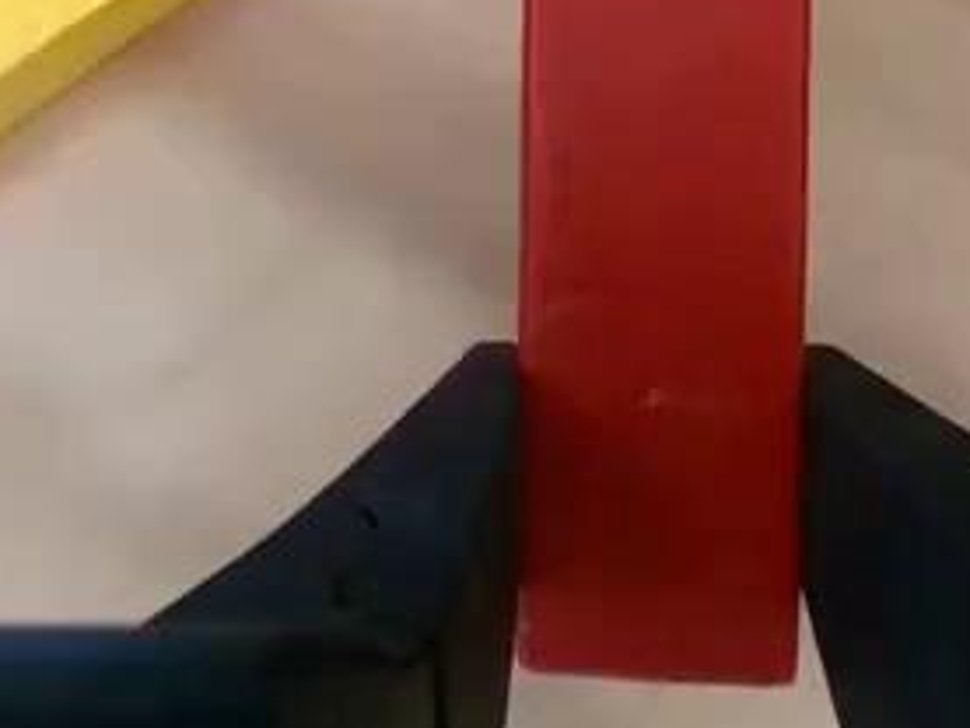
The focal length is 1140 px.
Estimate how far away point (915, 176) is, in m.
0.151
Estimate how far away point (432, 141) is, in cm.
15.1
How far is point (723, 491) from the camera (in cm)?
9.0
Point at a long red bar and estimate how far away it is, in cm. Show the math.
Pixel: (667, 208)
Endpoints: (523, 244), (807, 247)
Apparent span = √((807 − 523)² + (247 − 244)²) = 284 px
Physical span ≈ 2.3 cm
Distance = focal length × physical span / apparent span = 1140 × 2.3 / 284 = 9.2 cm
